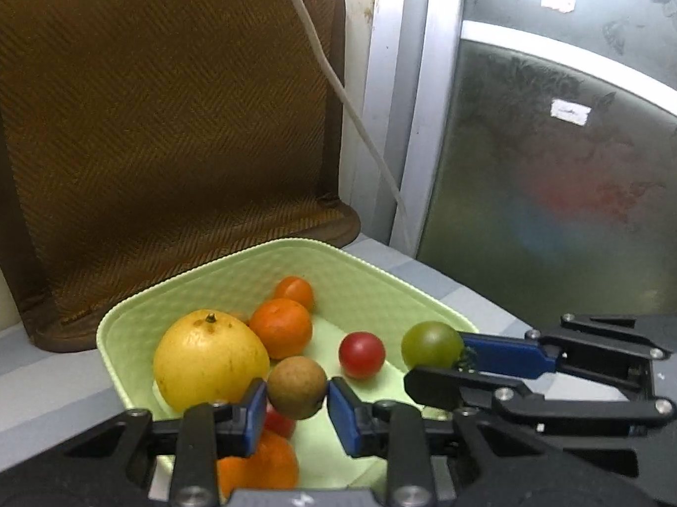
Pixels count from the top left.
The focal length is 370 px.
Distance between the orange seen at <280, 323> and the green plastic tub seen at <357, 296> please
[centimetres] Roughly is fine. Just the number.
6

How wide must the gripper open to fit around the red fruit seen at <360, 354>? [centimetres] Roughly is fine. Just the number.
3

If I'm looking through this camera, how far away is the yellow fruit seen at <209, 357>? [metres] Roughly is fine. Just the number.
0.17

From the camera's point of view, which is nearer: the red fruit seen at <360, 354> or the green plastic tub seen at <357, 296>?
red fruit

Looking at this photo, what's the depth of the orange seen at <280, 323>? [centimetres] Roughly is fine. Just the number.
22

